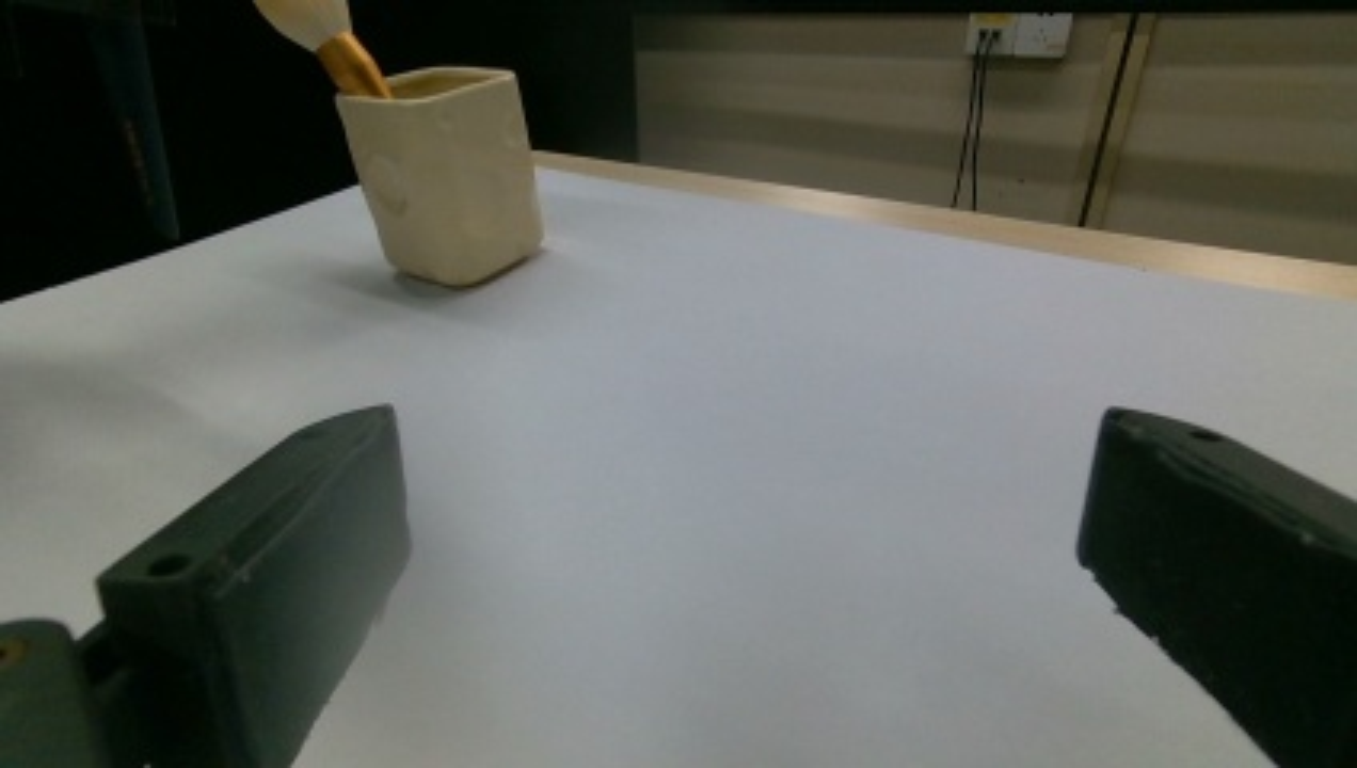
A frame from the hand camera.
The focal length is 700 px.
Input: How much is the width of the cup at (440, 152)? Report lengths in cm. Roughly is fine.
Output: 10
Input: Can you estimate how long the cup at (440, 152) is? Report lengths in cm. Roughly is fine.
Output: 14
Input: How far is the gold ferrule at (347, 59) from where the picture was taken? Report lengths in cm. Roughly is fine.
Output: 37
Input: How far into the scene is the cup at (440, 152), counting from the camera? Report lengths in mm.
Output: 364
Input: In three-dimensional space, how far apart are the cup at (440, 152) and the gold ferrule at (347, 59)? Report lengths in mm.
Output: 73
